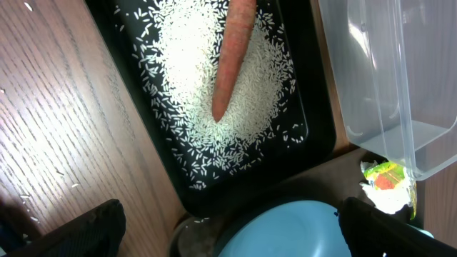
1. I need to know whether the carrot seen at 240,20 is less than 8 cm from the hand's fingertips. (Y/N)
N
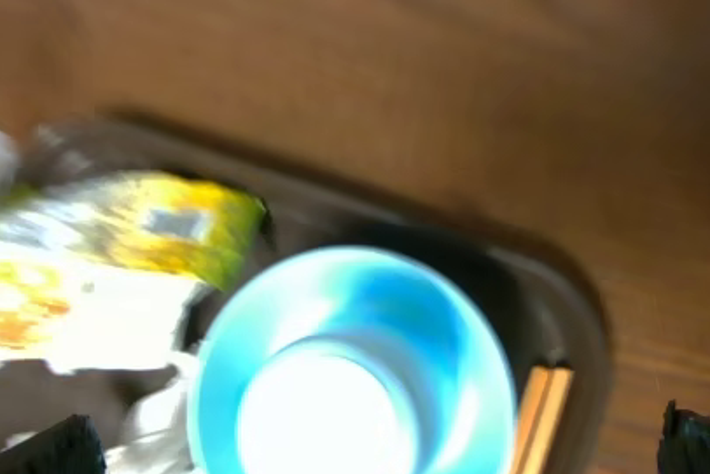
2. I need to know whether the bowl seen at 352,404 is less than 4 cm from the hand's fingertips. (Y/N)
N
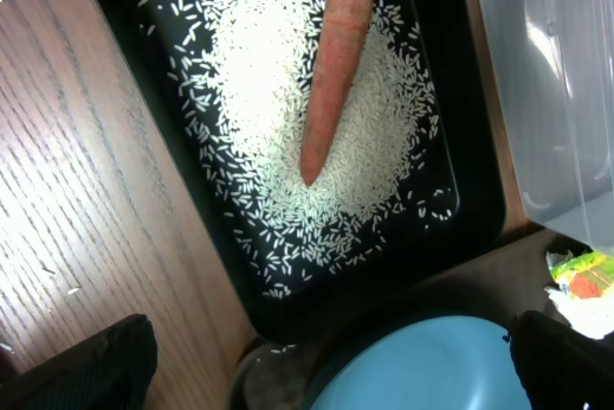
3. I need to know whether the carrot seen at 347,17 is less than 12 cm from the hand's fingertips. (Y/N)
N
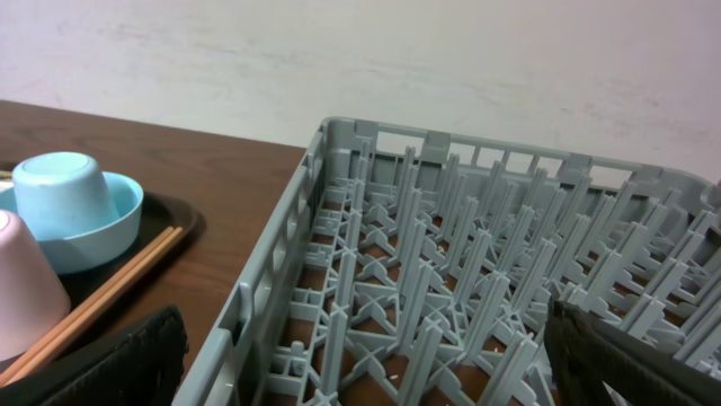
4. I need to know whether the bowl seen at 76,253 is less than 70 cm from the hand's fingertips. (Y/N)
Y
